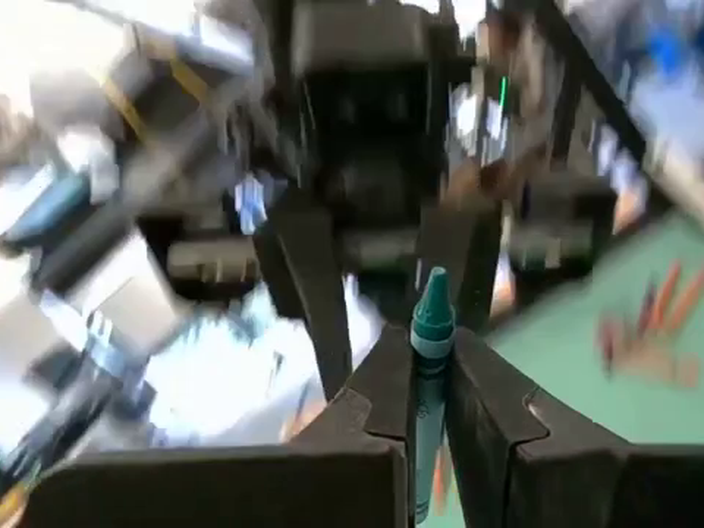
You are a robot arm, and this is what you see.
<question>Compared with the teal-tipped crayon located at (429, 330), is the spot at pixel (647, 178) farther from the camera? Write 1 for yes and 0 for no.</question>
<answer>1</answer>
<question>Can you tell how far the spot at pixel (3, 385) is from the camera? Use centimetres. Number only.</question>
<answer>347.3</answer>
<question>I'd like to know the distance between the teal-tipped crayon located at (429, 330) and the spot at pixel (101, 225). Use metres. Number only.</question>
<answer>4.009</answer>
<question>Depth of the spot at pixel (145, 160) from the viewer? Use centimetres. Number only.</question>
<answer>344.1</answer>
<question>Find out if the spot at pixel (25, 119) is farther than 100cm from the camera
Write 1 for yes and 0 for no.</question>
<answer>1</answer>
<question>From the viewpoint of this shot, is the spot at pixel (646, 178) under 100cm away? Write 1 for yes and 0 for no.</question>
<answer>1</answer>
